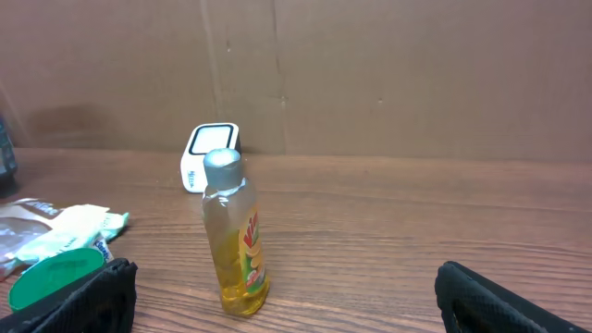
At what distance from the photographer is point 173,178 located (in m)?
0.582

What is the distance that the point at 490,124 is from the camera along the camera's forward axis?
538mm

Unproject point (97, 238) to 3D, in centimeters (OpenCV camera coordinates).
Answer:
(-23.2, 8.7, 35.3)

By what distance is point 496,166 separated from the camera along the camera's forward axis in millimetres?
539

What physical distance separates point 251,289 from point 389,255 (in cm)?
17.2

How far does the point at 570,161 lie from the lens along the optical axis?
0.534 m

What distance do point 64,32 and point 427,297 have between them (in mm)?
853

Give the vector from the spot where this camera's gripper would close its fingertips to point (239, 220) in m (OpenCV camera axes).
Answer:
(-0.046, 0.012, 0.160)

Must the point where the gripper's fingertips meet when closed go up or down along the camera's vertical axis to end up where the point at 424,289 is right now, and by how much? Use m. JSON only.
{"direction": "down", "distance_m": 0.094}

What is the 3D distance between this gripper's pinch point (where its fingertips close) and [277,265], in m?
0.273

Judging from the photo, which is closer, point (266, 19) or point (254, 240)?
point (254, 240)

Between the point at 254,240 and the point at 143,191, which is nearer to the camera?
the point at 254,240

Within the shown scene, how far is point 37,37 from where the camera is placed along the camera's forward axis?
2.229ft

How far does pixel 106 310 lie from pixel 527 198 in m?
0.541

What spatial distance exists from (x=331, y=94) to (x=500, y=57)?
0.287 m

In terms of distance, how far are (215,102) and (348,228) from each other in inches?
15.81

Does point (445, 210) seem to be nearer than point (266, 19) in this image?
Yes

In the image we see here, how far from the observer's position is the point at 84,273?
0.246 meters

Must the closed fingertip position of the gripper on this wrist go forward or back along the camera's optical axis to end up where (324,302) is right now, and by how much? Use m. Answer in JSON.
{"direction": "forward", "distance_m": 0.207}

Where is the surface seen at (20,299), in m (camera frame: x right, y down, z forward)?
(-0.206, 0.102, 0.225)

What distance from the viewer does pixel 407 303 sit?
0.294m

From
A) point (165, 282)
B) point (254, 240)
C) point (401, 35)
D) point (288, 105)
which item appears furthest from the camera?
point (288, 105)

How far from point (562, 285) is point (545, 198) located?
0.186 metres

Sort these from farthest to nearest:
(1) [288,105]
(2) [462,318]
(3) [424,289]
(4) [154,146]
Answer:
(4) [154,146] > (1) [288,105] > (3) [424,289] > (2) [462,318]

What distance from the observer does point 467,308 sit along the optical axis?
79 mm

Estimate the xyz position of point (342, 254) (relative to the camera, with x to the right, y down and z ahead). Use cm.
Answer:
(6.0, 10.9, 36.3)

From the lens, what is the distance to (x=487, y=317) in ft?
0.236
